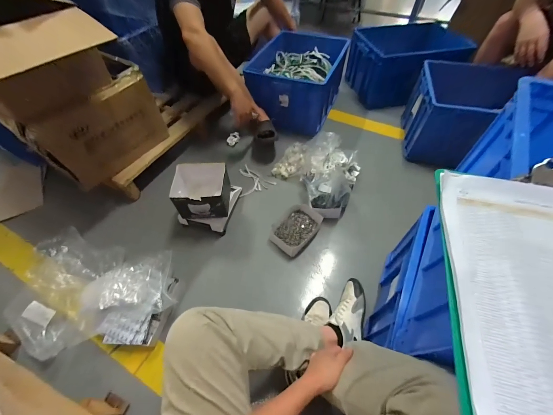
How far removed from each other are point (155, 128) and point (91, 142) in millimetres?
261

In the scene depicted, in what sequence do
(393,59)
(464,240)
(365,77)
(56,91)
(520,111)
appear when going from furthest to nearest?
(365,77) → (393,59) → (56,91) → (520,111) → (464,240)

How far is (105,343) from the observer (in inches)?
27.79

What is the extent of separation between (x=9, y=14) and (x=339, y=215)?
3.653 feet

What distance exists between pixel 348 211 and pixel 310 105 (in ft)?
1.82

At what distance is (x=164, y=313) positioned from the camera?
29.70 inches

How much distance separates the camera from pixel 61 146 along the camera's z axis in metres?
0.78

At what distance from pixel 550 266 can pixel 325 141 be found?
861 millimetres

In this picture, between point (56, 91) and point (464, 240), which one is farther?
point (56, 91)

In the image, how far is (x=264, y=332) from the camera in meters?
0.54

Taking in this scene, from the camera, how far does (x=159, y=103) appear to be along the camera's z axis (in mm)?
1136

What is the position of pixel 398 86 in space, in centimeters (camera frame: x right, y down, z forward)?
(65.9, -65.1, 128.7)

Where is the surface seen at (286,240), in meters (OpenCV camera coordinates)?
(0.039, 0.126, 0.898)

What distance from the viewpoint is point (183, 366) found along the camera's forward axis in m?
0.43

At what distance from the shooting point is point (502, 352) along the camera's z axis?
20.0cm

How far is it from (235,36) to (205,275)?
132.2cm

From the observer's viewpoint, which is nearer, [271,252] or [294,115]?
[271,252]

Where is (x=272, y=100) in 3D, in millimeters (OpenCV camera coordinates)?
(-20, -526, 1173)

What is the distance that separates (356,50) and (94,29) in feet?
4.23

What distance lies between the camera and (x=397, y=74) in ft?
4.09

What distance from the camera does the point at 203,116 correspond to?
125.4 centimetres

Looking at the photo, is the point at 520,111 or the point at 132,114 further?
the point at 132,114

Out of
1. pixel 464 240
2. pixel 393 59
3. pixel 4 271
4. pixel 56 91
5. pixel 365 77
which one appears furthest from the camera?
pixel 365 77
